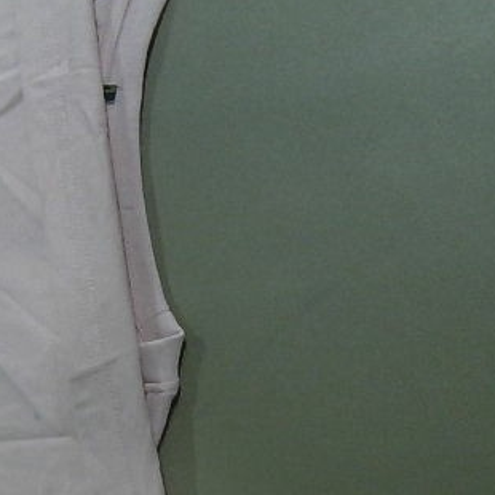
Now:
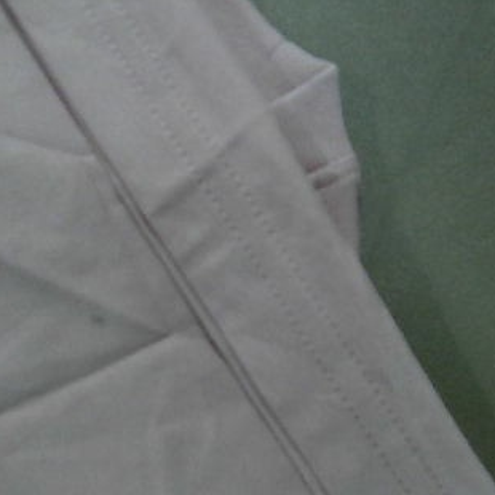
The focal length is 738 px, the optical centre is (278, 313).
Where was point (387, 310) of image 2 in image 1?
[161, 465]
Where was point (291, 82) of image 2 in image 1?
[161, 334]
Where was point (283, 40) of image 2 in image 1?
[163, 312]
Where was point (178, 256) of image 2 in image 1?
[74, 403]
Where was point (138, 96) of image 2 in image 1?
[87, 318]
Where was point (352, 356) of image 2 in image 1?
[136, 481]
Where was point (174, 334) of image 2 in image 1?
[66, 436]
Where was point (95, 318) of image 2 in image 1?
[35, 415]
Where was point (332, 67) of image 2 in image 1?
[182, 333]
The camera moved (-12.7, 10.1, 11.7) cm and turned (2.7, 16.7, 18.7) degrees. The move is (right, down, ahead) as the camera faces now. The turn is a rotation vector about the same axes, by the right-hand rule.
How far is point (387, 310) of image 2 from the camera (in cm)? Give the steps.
Same point in image 1: (161, 465)
Lens distortion: small
Without the rotation = (161, 465) rotated by (-2.7, -16.7, -18.7) degrees = (-7, 585)
Disparity in x = -7 − 387 = -394 px
Pixels from centre = -7 − 278 = -285 px
Depth = (focal length × move right − pixels from centre × move ahead) ÷ disparity = (738 × (-12.7) − (-285) × 11.7) ÷ (-394) = (-9372.6 − (-3334.5)) ÷ (-394) = -6038.1 ÷ (-394) = 15.3 cm
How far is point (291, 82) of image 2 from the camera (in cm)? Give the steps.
Same point in image 1: (161, 334)
Lens distortion: small
Without the rotation = (161, 334) rotated by (-2.7, -16.7, -18.7) degrees = (-53, 449)
Disparity in y = 449 − 82 = 367 px
Pixels from centre = 449 − 313 = 136 px
Depth = (focal length × move down − pixels from centre × move ahead) ÷ disparity = (738 × 10.1 − 136 × 11.7) ÷ 367 = (7453.8 − 1591.2) ÷ 367 = 5862.6 ÷ 367 = 16.0 cm
